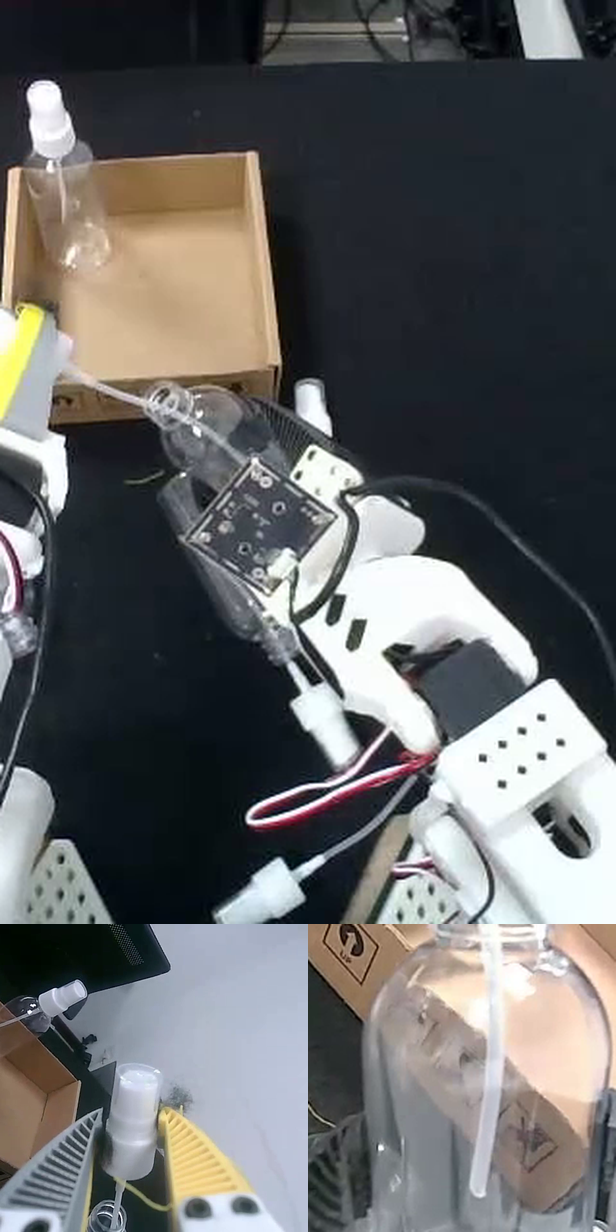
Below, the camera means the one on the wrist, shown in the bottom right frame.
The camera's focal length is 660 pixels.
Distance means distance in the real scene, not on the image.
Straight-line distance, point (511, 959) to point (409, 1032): 22 millimeters.
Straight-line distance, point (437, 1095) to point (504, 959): 26 millimeters.
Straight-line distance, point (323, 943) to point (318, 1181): 155 millimeters.
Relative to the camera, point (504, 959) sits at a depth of 113 millimeters.
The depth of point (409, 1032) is 117 millimeters.
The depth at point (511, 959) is 114 millimeters.
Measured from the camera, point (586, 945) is 336 millimeters away.
